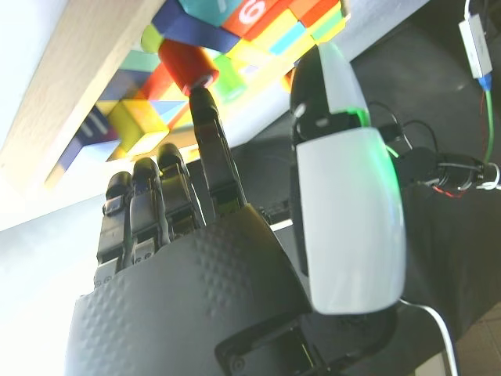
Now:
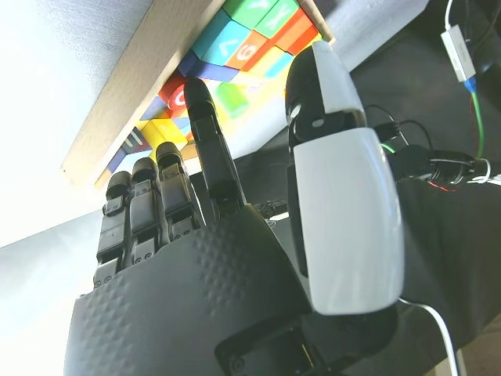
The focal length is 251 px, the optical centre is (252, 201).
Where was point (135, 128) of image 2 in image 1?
[97, 111]
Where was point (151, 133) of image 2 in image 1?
[121, 119]
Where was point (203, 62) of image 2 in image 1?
[191, 16]
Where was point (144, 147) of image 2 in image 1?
[109, 137]
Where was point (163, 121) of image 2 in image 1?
[138, 104]
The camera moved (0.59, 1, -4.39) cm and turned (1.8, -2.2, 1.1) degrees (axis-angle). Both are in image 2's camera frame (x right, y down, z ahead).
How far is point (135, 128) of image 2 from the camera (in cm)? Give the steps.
Same point in image 1: (97, 111)
Lens distortion: small
With the camera's turn undone = (97, 111) rotated by (-1.8, 2.2, -1.1) degrees = (110, 124)
Shift in x = 110 − 135 = -25 px
Pixels from centre = 110 − 252 = -142 px
Depth = (focal length × move right − pixels from centre × move ahead) / shift = (251 × 0.59 − (-142) × (-4.39)) / (-25) = (148.09 − 623.38) / (-25) = -475.29 / (-25) = 19.0 cm
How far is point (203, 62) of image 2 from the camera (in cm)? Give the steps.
Same point in image 1: (191, 16)
Lens distortion: too large to triangulate
Depth by eye ≈ 14.7 cm
